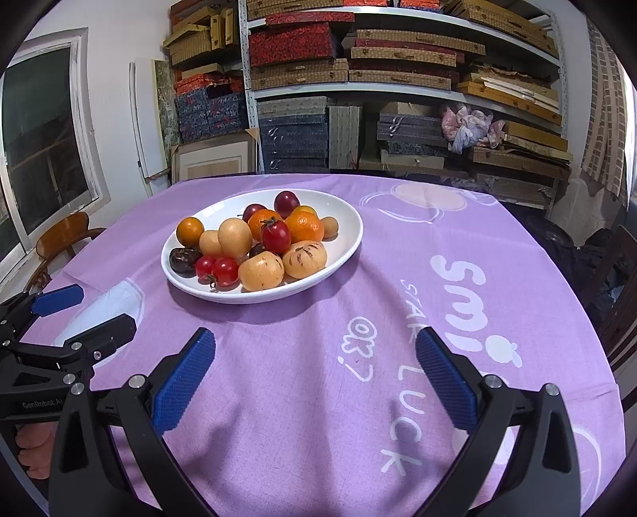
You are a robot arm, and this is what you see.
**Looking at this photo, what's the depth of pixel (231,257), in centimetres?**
25 cm

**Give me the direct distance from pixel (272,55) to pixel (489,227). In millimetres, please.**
1217 mm

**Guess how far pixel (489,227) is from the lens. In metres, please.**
0.34 m

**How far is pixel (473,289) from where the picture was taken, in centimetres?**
23 cm

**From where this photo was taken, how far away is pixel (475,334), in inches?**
7 in

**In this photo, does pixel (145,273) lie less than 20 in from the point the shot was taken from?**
yes

